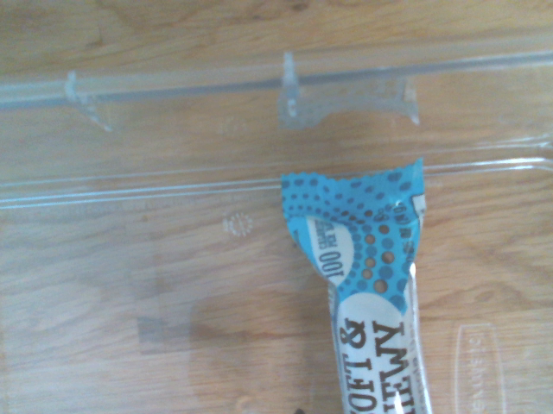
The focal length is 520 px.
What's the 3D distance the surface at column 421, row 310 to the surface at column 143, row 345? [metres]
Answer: approx. 0.092 m
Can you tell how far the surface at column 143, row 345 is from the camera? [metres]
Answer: approx. 0.174 m
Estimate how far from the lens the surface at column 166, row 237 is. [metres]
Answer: approx. 0.173 m
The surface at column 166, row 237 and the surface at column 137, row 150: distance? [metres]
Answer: approx. 0.030 m
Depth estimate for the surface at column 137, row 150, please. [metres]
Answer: approx. 0.173 m
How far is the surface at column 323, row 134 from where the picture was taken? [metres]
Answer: approx. 0.169 m
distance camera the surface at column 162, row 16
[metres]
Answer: approx. 0.172 m
